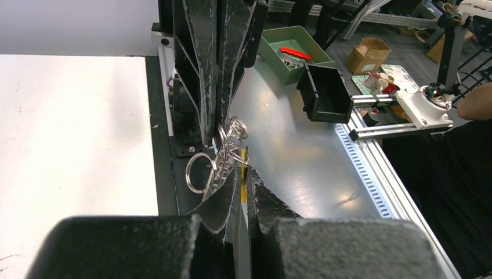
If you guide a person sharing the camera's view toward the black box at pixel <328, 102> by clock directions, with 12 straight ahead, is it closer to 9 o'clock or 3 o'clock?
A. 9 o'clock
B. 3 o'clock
B. 3 o'clock
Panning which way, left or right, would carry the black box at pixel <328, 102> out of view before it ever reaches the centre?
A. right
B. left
B. left
